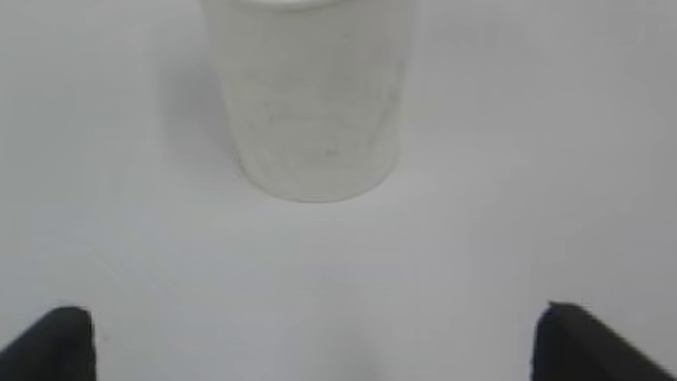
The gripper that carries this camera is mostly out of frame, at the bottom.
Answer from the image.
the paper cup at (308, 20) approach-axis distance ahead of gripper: 3.6 inches
